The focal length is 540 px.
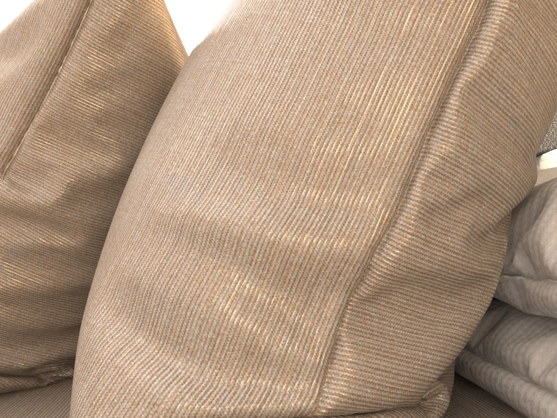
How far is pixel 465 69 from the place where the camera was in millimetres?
293

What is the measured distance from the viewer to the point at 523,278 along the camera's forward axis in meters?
0.37

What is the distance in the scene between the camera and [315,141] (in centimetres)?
30

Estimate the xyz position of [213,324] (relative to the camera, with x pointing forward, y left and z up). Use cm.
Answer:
(29, 3, -6)

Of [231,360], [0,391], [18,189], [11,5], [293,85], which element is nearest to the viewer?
[231,360]

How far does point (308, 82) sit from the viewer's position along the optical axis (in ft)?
1.02

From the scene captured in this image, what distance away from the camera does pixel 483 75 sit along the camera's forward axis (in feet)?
0.96

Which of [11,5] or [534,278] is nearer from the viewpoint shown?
[534,278]

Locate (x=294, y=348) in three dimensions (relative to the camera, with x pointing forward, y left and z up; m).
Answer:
(0.29, -0.01, -0.07)

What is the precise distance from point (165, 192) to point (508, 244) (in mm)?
255

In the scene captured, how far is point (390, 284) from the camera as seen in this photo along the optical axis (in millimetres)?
299

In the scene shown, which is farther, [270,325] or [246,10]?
[246,10]

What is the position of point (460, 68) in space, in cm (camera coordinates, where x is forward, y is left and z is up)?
(30, -10, 8)

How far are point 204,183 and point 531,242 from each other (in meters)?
0.22

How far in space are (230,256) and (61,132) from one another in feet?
0.84

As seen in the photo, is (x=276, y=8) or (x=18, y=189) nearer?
(x=276, y=8)

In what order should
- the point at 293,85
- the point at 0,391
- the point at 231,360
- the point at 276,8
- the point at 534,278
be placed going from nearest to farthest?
1. the point at 231,360
2. the point at 293,85
3. the point at 276,8
4. the point at 534,278
5. the point at 0,391

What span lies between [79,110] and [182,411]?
294 mm

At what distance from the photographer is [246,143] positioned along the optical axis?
0.32 metres

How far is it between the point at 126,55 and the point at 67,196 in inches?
5.2

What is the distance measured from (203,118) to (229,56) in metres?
0.04

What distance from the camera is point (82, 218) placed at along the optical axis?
507mm

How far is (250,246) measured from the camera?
298mm
